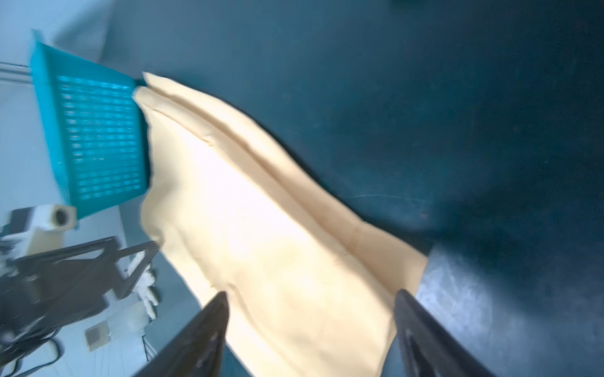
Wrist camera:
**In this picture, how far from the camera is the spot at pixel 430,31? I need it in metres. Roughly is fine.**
0.10 meters

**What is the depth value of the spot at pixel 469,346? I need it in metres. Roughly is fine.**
0.11 meters

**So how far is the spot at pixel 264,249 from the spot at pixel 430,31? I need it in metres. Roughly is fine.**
0.18 meters

